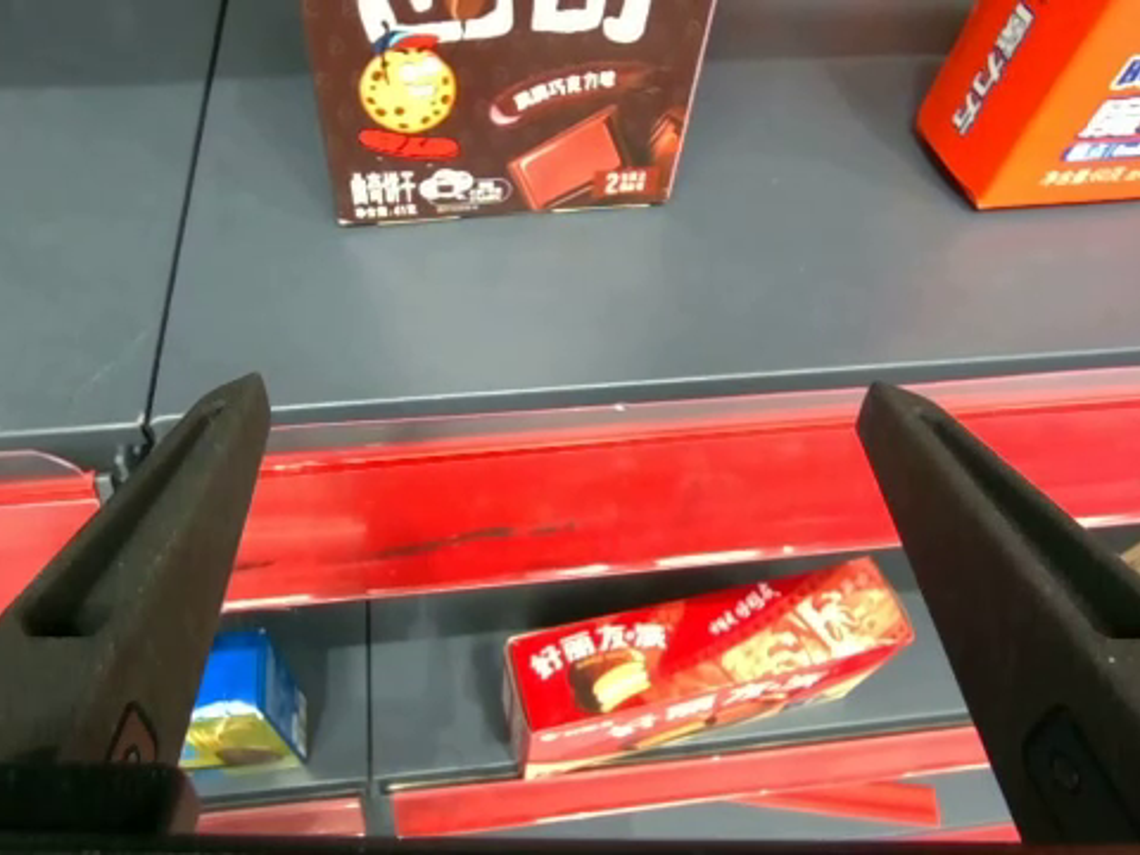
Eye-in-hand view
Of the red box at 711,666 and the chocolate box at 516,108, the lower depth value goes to the chocolate box.
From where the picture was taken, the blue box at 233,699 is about 42.6 cm away.
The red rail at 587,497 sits 18.6 cm from the camera.
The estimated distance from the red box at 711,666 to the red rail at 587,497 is 31.0 cm.
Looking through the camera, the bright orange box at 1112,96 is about 19.2 cm away.
